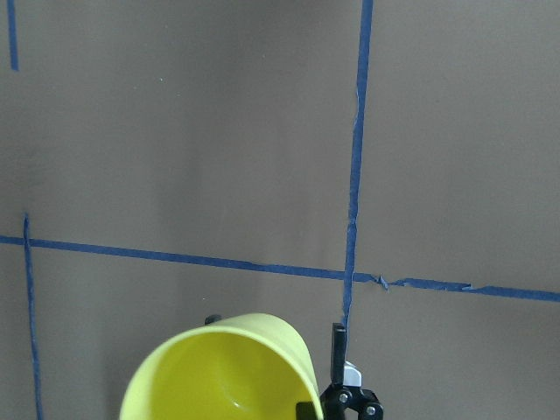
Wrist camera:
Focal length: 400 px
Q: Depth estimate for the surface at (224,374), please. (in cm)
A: 22.8cm
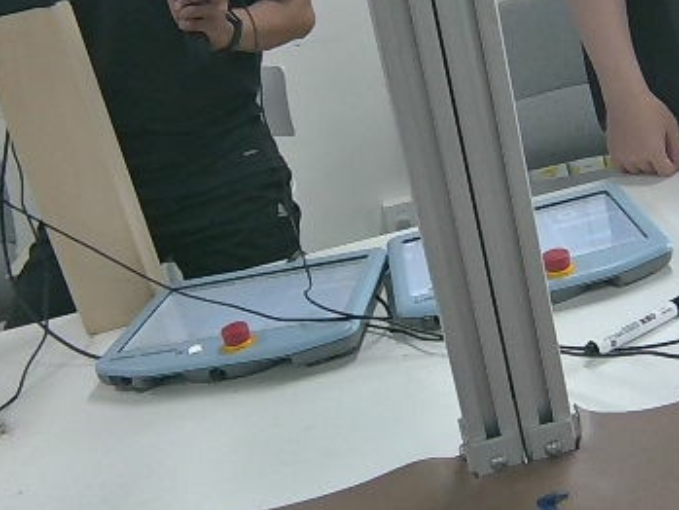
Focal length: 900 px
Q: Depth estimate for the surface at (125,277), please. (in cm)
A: 115.8cm
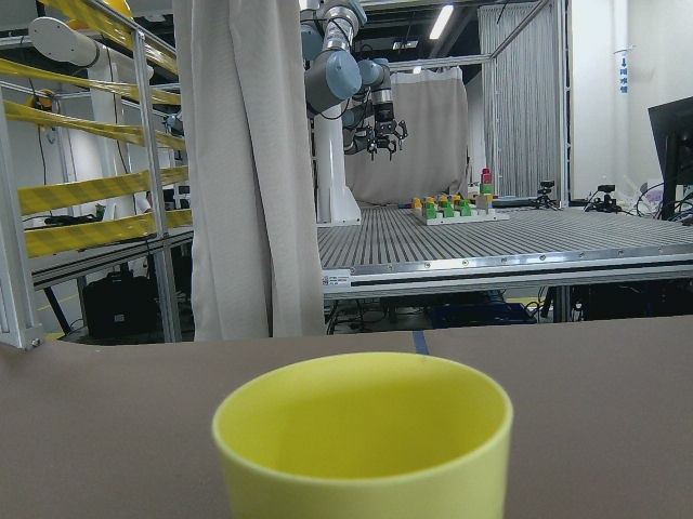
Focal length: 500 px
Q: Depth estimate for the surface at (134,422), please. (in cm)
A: 33.4cm
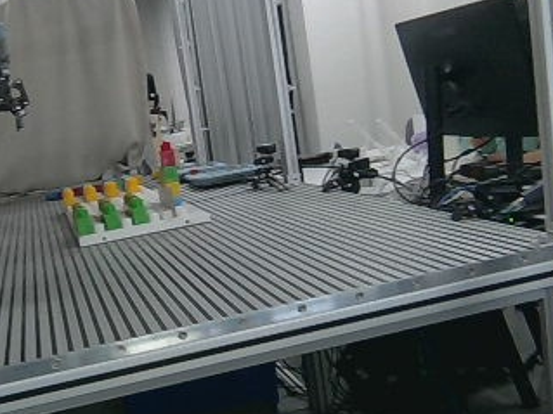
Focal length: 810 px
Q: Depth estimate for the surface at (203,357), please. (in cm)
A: 101.4cm
